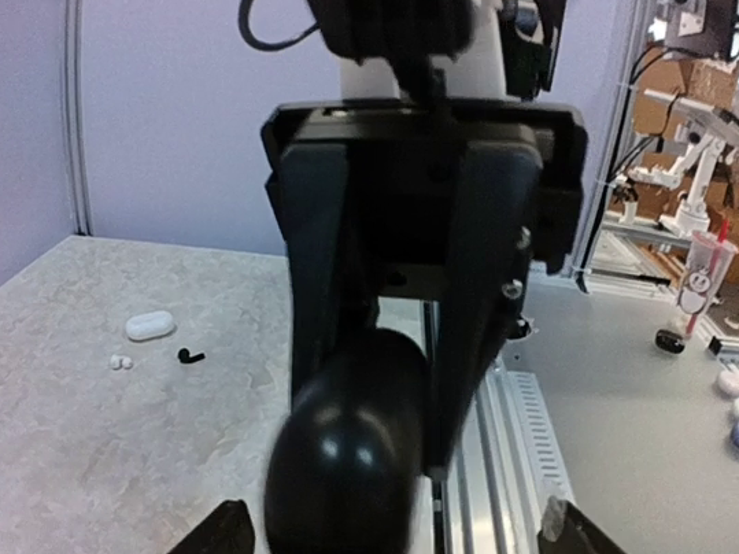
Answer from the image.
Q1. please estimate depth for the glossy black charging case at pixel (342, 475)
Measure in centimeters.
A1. 6.0

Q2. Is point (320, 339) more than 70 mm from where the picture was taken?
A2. Yes.

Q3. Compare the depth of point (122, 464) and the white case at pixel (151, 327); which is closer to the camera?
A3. point (122, 464)

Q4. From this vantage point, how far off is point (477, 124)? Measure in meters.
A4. 0.128

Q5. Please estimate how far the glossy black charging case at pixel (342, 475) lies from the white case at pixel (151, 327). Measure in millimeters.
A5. 580

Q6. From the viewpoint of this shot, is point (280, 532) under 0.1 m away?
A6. Yes.

